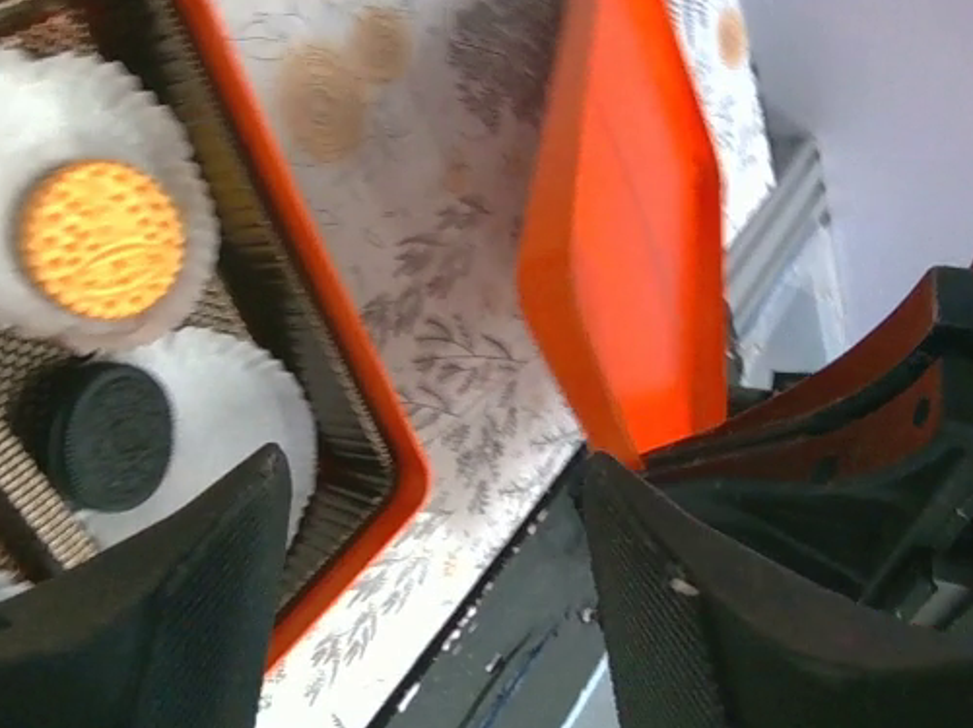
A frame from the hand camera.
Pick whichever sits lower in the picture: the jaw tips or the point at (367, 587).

The point at (367, 587).

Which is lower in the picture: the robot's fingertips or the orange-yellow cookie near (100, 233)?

The robot's fingertips.

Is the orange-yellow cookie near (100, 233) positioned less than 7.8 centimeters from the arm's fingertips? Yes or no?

No.

